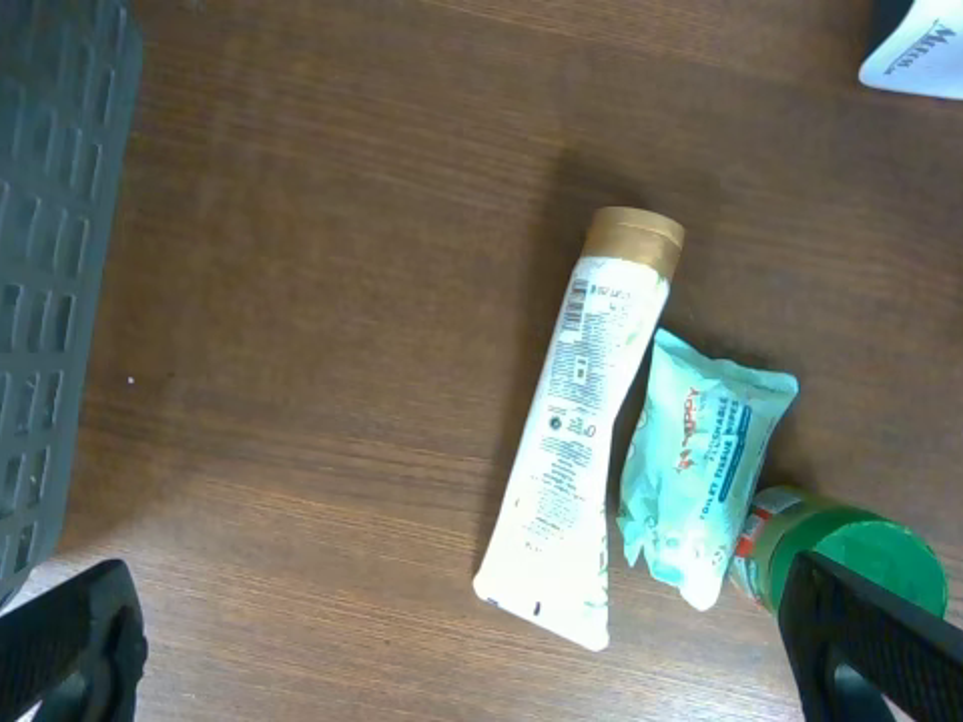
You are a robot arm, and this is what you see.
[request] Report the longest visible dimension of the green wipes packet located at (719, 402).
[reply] Maybe 115 mm.
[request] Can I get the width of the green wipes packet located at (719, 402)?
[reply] I'd estimate 63 mm.
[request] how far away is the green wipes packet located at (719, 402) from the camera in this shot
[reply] It's roughly 321 mm from the lens.
